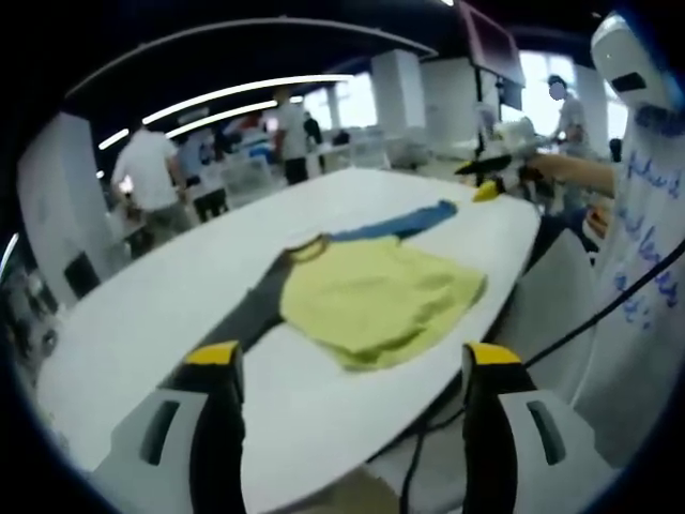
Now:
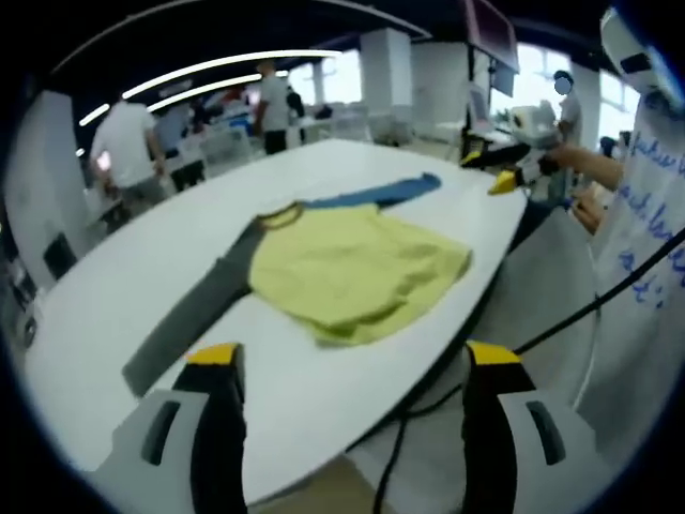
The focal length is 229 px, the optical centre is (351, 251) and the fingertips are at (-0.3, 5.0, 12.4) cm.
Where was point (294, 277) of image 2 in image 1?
[322, 308]
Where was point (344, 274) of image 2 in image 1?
[367, 304]
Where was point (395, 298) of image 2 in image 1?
[414, 325]
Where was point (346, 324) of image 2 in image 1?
[370, 351]
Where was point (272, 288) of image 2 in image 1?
[301, 318]
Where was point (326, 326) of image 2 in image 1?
[352, 352]
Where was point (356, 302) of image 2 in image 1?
[379, 330]
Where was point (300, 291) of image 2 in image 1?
[327, 321]
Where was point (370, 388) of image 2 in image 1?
[392, 406]
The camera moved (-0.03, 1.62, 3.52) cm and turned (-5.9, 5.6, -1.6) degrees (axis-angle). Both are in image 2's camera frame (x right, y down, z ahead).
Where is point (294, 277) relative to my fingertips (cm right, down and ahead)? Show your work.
Match in image 1: (322, 308)
Lens distortion: small
Corrected for the turn = (322, 308) rotated by (5.9, -5.6, 1.6) degrees = (298, 283)
Parallax in y = 283 - 277 = 6 px, too small to triangulate
Depth by eye ≈ 36.3 cm
Right of the camera ≈ -9.2 cm
Down from the camera ≈ 4.2 cm
Offset = (right, down, depth) - fingertips = (-9.2, 4.2, 36.3) - (-0.3, 5.0, 12.4) = (-8.9, -0.8, 23.9) cm
Would closing now pinch that exact spot? no
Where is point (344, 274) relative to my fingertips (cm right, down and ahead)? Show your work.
Match in image 1: (367, 304)
Lens distortion: small
Corrected for the turn = (367, 304) rotated by (5.9, -5.6, 1.6) degrees = (343, 280)
Parallax in y = 280 - 274 = 6 px, too small to triangulate
Depth by eye ≈ 36.5 cm
Right of the camera = (x - centre x) × depth / focal length = (344 - 351) × 36.5 / 229 = -1.1 cm
Down from the camera = (y - centre y) × depth / focal length = (274 - 251) × 36.5 / 229 = 3.7 cm
Offset = (right, down, depth) - fingertips = (-1.1, 3.7, 36.5) - (-0.3, 5.0, 12.4) = (-0.8, -1.3, 24.1) cm
Would closing now pinch that exact spot? no
